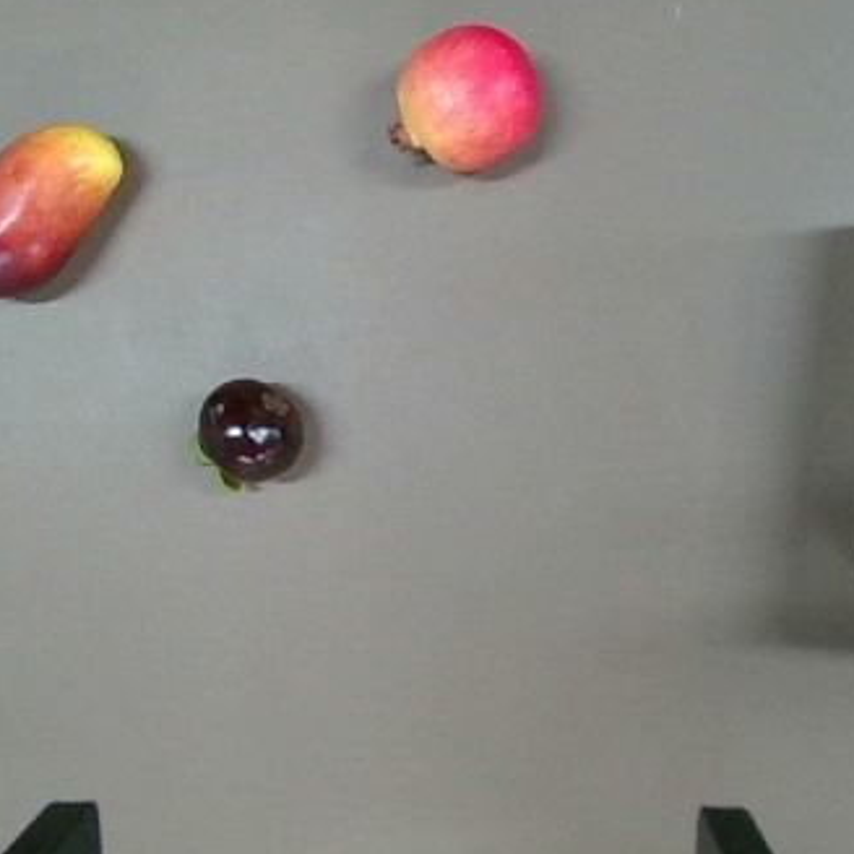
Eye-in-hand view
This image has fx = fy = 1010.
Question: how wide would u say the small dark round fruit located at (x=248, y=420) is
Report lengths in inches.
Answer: 2.4 inches

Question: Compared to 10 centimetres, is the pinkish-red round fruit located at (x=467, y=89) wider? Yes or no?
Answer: no

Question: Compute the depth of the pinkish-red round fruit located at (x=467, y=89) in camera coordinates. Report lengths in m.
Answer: 0.530 metres

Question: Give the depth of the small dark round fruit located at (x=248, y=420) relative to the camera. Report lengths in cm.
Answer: 57.1 centimetres

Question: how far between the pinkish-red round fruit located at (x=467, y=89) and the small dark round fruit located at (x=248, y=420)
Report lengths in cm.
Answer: 21.5 centimetres

